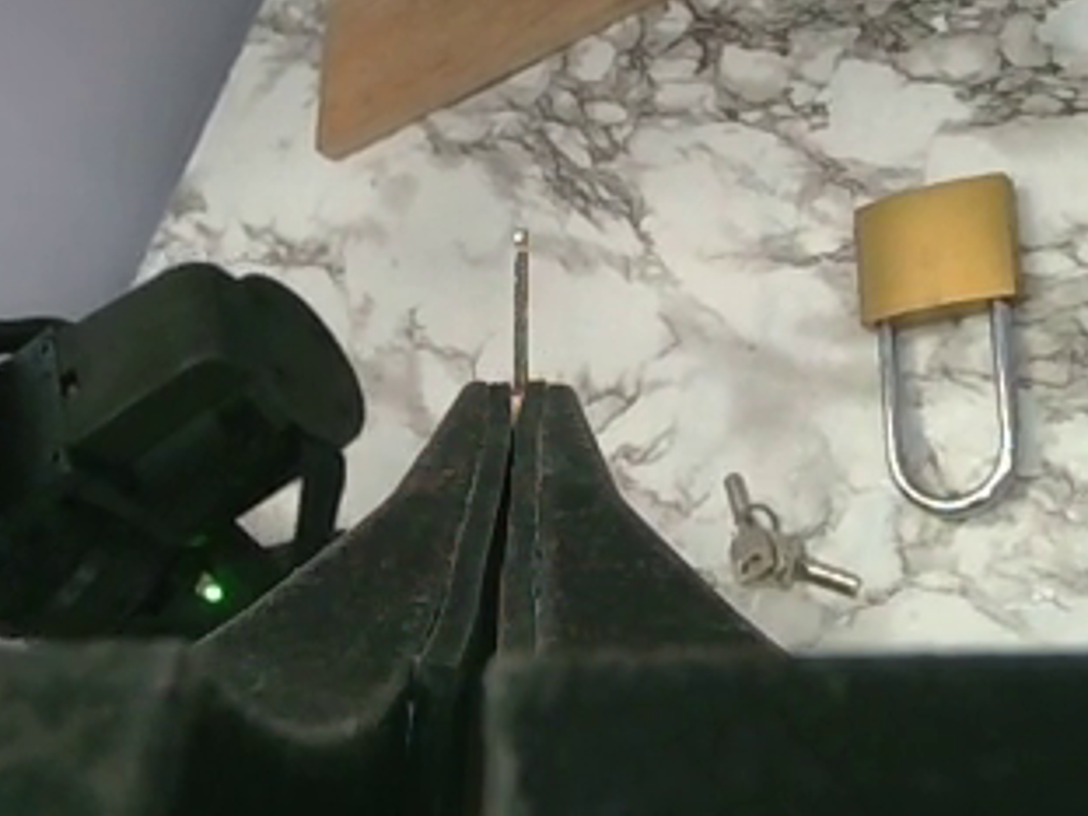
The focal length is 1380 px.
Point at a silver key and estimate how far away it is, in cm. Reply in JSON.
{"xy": [767, 555], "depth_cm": 48.4}
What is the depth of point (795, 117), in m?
0.552
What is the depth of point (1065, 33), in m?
0.489
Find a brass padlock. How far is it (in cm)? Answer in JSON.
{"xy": [939, 250], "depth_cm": 47.2}
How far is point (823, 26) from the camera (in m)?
0.560
